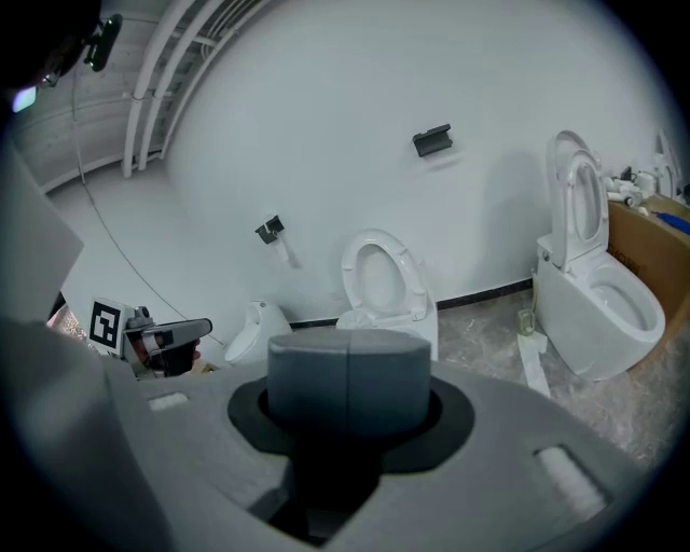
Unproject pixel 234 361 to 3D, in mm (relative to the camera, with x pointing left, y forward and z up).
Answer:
(913, 1044, -711)

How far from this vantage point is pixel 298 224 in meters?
1.077

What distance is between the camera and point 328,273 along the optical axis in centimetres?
124.1

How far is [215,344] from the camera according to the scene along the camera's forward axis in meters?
1.351

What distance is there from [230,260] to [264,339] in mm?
890

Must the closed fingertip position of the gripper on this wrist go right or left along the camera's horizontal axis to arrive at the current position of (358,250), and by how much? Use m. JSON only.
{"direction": "right", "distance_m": 0.047}

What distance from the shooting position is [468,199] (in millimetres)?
709

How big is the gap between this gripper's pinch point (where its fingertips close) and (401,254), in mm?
578

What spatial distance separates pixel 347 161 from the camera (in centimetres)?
78.3

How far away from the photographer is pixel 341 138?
2.368 ft

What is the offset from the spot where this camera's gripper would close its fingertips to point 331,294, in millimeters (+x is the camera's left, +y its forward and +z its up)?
(141, 1249, -135)

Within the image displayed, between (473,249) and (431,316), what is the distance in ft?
1.731

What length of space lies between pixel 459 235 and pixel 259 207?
135.4 cm

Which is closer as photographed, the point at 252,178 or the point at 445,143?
the point at 445,143

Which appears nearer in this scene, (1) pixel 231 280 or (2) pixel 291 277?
(2) pixel 291 277

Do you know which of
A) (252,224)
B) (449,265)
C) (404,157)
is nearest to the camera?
(404,157)

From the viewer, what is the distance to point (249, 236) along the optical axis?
1.241 metres

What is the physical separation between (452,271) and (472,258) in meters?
0.152

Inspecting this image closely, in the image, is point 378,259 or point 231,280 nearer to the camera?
point 378,259

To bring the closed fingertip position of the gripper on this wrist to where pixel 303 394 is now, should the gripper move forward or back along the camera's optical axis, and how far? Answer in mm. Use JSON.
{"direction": "back", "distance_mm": 57}

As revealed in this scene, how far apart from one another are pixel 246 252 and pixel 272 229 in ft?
1.718

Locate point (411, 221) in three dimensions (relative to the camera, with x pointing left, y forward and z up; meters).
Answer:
(-0.352, 0.868, 0.290)

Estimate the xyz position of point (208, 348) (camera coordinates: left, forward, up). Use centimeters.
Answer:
(144.8, 127.8, -78.7)

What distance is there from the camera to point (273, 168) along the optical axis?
2.928 ft

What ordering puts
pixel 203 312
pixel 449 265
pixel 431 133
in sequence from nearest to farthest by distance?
pixel 431 133
pixel 449 265
pixel 203 312

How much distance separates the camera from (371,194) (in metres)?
0.852

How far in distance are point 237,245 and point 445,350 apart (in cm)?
183.6
